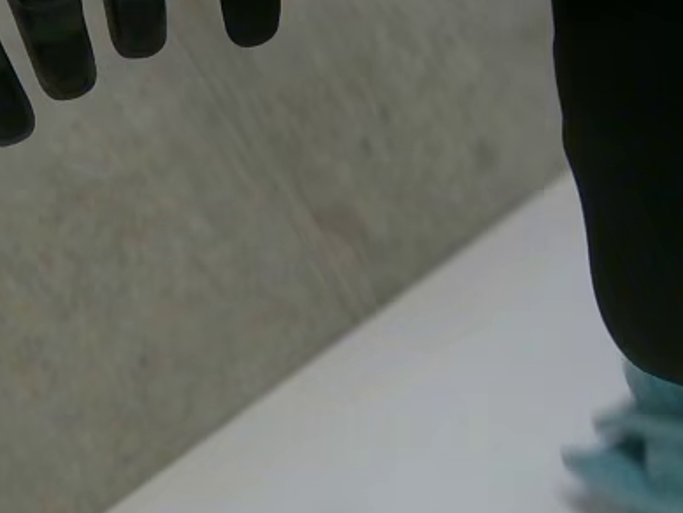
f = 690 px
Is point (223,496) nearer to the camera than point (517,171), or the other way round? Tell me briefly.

Point (223,496) is the nearer one.

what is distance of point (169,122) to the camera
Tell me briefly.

I'd estimate 648 mm.

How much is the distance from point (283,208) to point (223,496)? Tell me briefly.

It's about 292 mm.

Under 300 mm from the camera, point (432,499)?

no

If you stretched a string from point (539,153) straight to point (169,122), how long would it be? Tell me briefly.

Looks like 410 mm.

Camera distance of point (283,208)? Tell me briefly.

691 mm.

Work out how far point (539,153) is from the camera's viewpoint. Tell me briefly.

Close to 796 mm.

